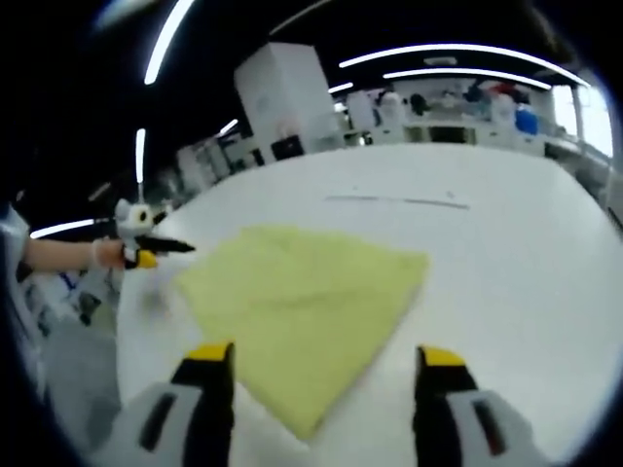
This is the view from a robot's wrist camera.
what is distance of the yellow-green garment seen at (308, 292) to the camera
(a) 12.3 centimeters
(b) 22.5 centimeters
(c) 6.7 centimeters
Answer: b
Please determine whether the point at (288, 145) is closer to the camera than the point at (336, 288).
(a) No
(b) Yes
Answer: a
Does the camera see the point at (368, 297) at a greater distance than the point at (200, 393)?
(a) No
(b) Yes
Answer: b
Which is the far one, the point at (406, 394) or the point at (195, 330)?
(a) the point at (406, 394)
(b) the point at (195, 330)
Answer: b
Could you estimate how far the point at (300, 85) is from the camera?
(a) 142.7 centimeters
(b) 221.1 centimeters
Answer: b
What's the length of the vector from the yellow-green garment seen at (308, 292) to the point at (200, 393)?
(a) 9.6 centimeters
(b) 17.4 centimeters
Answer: b
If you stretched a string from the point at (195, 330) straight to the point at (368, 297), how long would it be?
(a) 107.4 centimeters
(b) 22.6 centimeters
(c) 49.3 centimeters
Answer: b
